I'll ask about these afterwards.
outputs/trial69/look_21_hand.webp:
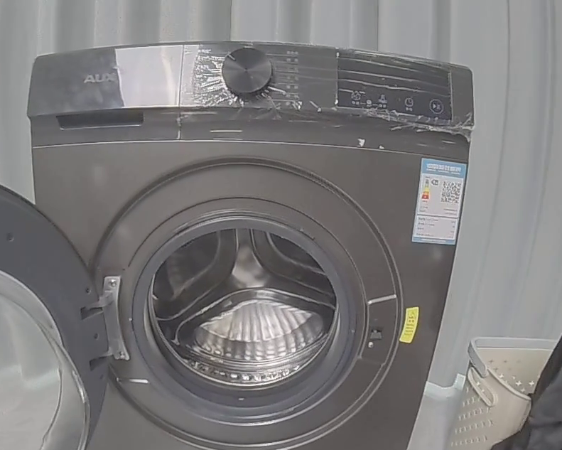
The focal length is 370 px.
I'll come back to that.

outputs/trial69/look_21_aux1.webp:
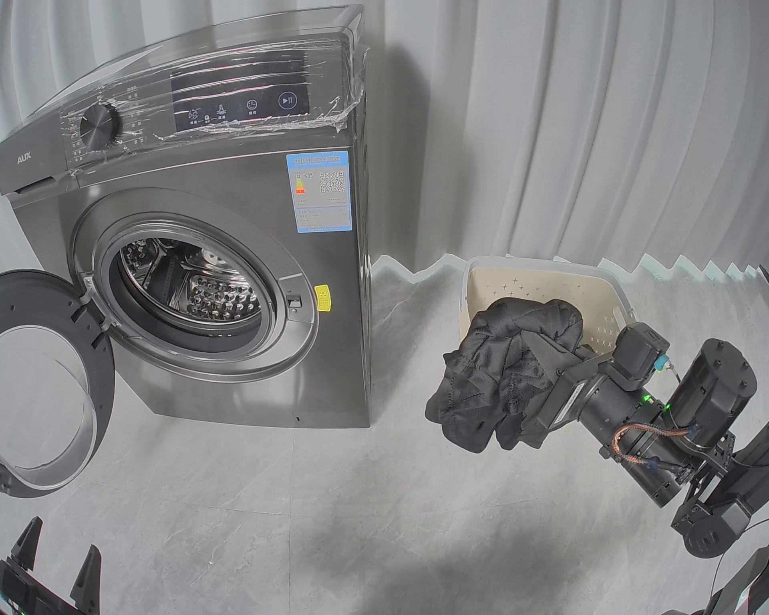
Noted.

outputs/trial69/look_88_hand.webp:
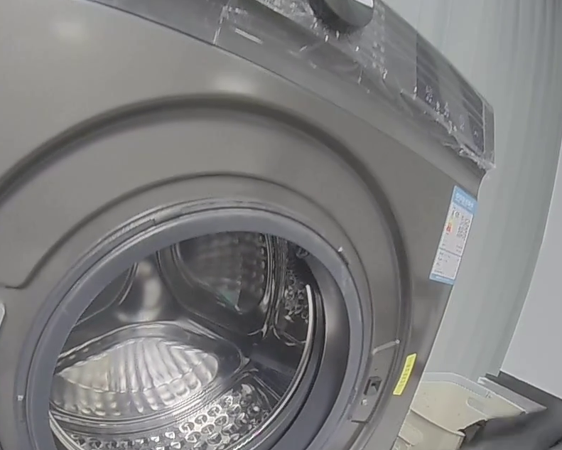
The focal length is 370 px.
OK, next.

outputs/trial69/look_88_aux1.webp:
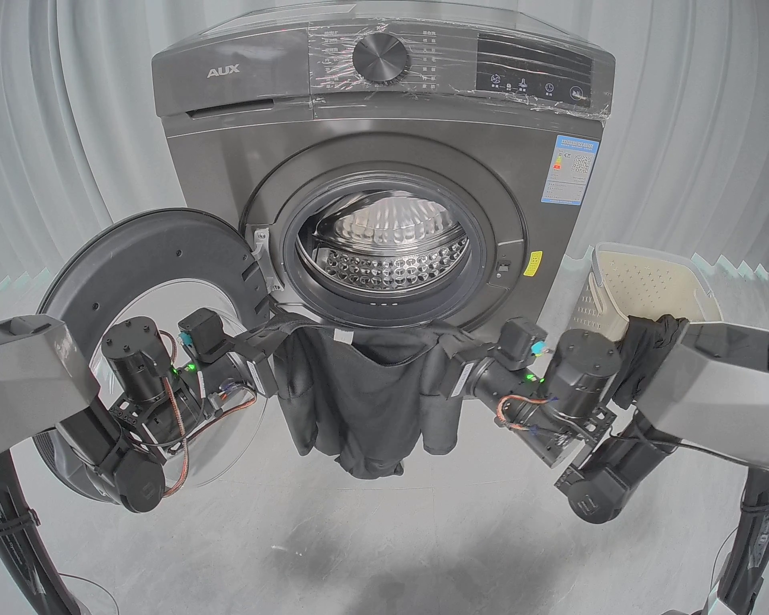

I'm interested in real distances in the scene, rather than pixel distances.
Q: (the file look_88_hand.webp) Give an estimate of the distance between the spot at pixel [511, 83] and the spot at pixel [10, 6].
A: Approximately 198.3 centimetres.
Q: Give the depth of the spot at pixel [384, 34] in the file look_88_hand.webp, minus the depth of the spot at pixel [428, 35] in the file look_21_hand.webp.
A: -63.8 centimetres.
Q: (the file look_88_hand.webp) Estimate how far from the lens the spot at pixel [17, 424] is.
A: Approximately 19.2 centimetres.
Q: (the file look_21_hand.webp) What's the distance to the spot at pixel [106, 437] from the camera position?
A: Approximately 52.7 centimetres.
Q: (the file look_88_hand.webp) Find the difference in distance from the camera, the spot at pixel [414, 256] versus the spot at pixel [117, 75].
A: Approximately 19.1 centimetres.
